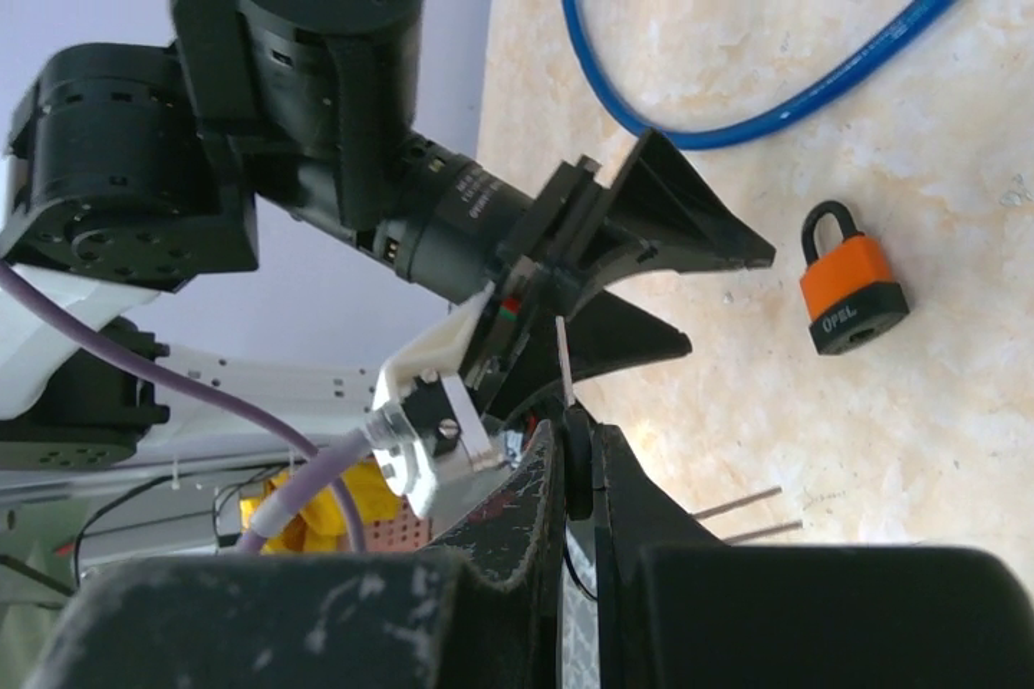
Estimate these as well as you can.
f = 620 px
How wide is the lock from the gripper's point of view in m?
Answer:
approx. 0.040 meters
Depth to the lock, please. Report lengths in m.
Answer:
approx. 0.277 meters
